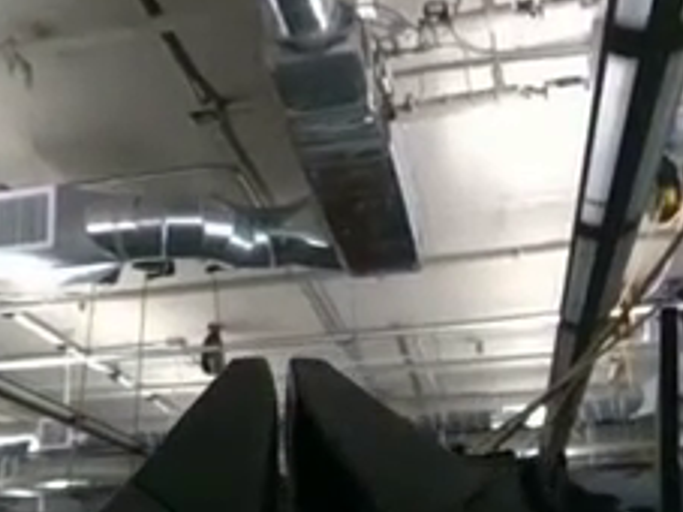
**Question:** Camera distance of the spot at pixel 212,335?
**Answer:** ~5.1 meters.

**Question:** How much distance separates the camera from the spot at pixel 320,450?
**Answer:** ~0.1 meters.

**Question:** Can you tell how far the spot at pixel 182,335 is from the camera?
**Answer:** ~5.2 meters.

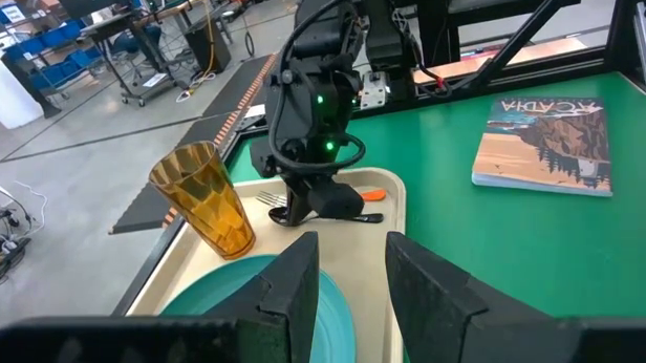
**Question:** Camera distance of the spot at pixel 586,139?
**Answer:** ~0.5 meters.

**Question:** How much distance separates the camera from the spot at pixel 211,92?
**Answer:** ~4.0 meters.

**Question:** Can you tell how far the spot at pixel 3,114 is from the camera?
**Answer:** ~4.9 meters.

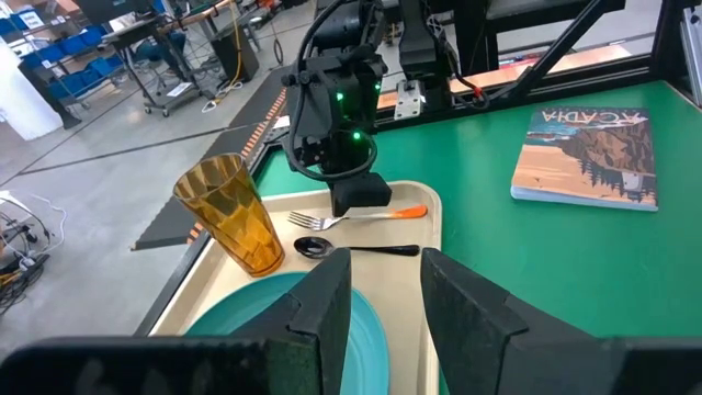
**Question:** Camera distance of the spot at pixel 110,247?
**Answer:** ~2.5 meters.

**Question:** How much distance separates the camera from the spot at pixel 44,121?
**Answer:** ~5.0 meters.

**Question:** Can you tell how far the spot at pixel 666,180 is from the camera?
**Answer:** ~0.4 meters.

